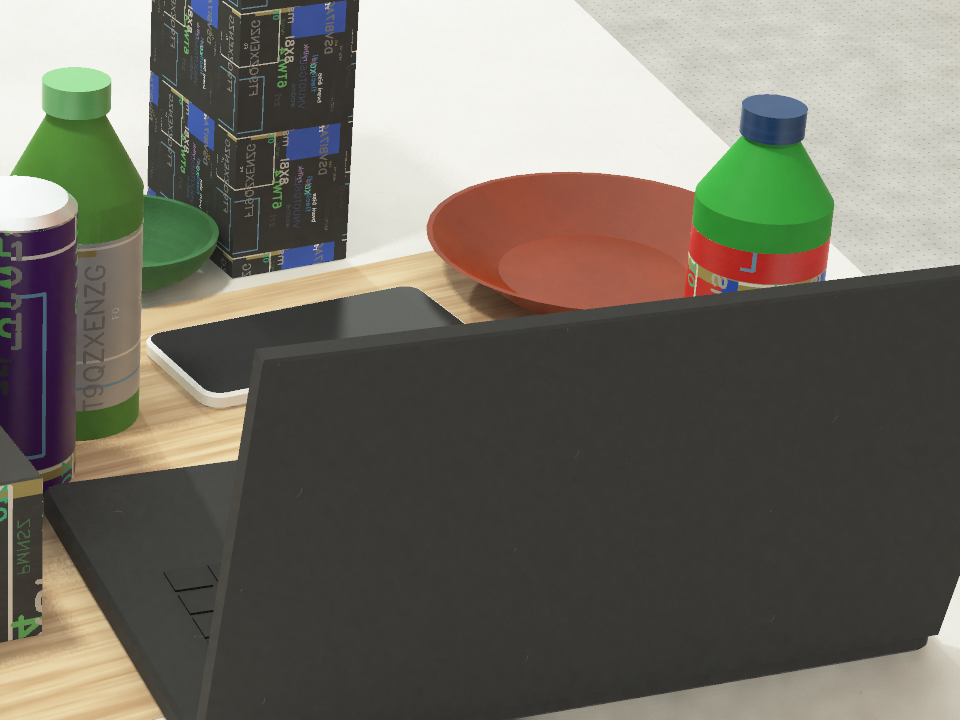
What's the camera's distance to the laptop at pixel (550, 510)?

About 1.175 m.

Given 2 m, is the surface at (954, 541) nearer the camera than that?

Yes.

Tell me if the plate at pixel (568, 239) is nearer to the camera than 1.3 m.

No.

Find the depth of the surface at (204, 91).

I'd say 1.592 m.

